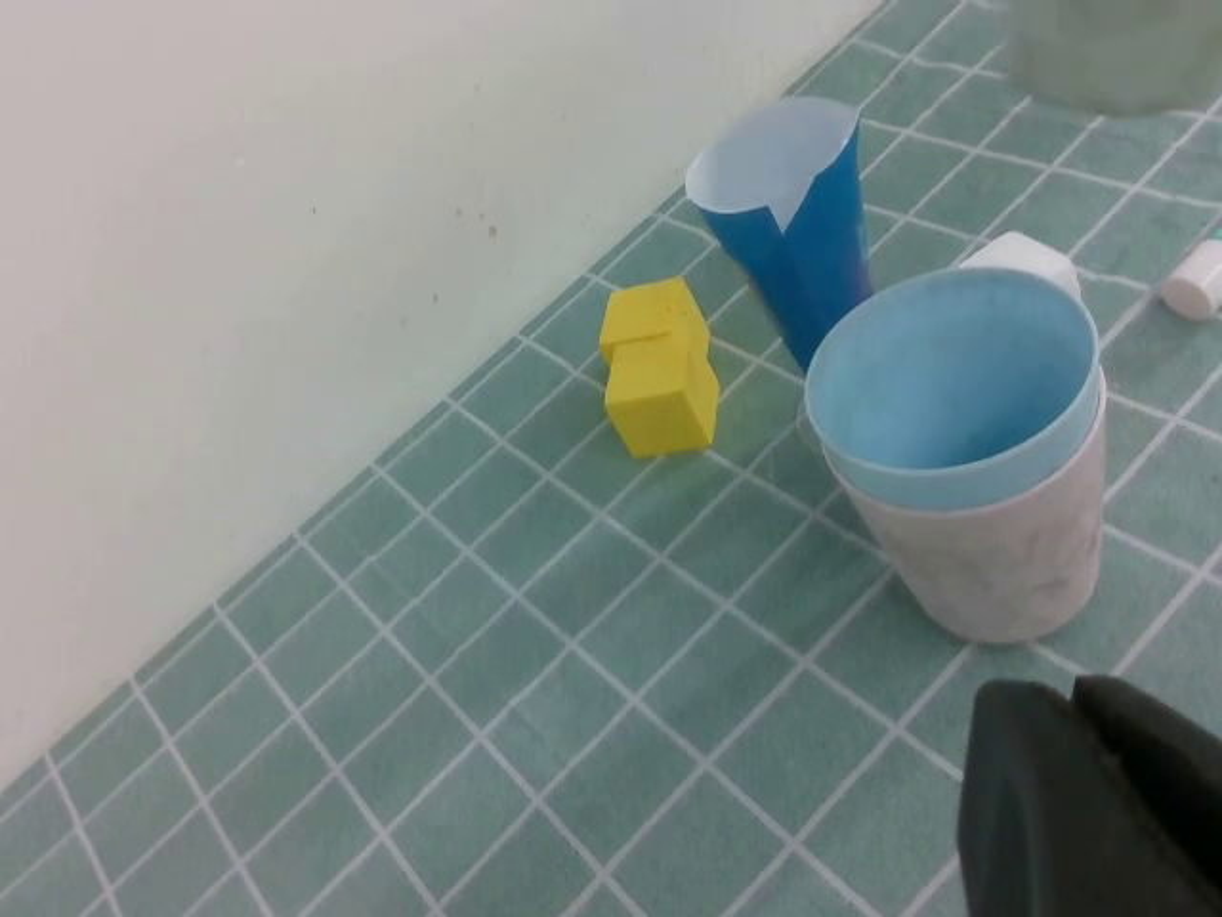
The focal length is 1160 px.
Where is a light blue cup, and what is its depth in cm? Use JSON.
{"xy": [951, 390], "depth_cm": 37.0}
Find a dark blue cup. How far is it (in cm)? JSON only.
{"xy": [774, 190], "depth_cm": 38.0}
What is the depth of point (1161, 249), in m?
0.468
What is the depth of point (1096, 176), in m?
0.510
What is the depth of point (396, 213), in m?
0.540
